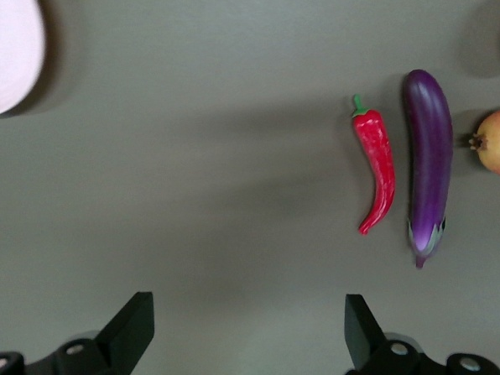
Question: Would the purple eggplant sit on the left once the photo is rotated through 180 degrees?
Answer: yes

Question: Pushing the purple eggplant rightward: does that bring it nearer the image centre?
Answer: no

